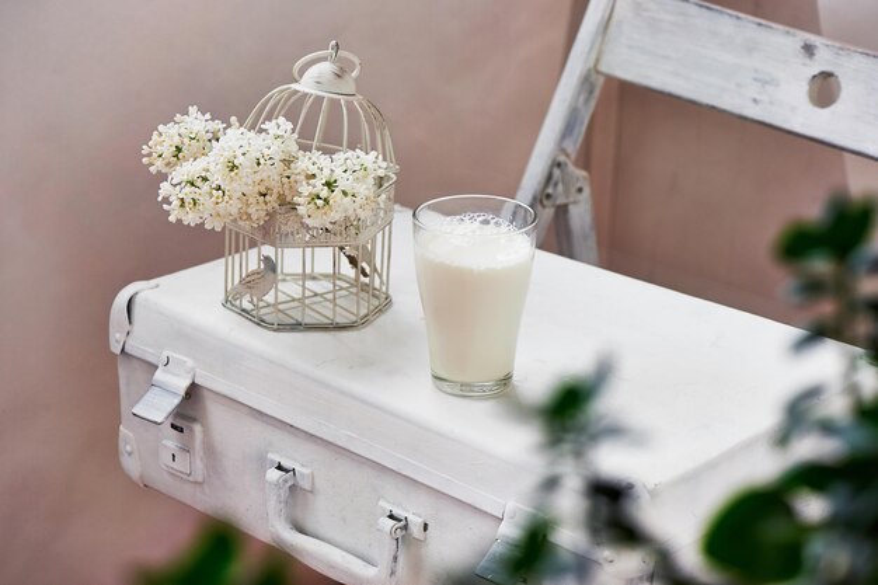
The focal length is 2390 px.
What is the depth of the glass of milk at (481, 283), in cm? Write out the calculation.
Edge pixels: (473, 194), (473, 396)
True span ≈ 13.5 cm
Apparent span = 396 − 194 = 202 px
Distance = focal length × true span ÷ apparent span = 2390 × 13.5 ÷ 202 = 159.7 cm
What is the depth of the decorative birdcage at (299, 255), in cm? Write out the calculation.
Edge pixels: (334, 40), (321, 328)
True span ≈ 20.9 cm
Apparent span = √((334 − 321)² + (328 − 40)²) = 288 px
Distance = focal length × true span ÷ apparent span = 2390 × 20.9 ÷ 288 = 173.4 cm
